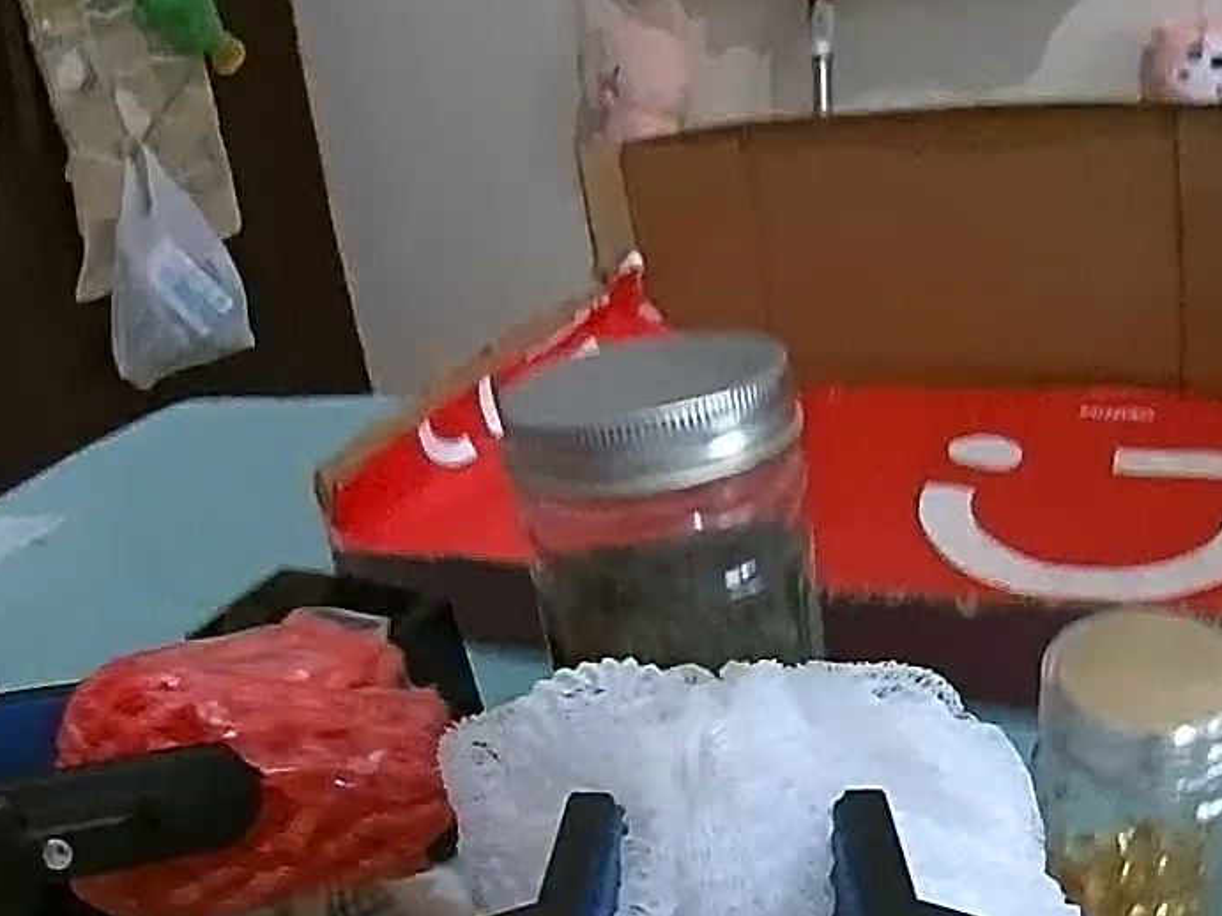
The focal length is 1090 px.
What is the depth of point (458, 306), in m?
1.775
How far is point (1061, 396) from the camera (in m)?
0.497
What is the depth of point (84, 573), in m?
0.489
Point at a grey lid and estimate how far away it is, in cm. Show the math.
Location: (651, 416)
Opposite edges: (504, 441), (795, 393)
Size in the image = √((795 - 504)² + (441 - 393)²) = 295 px
Actual size ≈ 5.3 cm
Distance = focal length × actual size / size in the image = 1090 × 5.3 / 295 = 19.6 cm
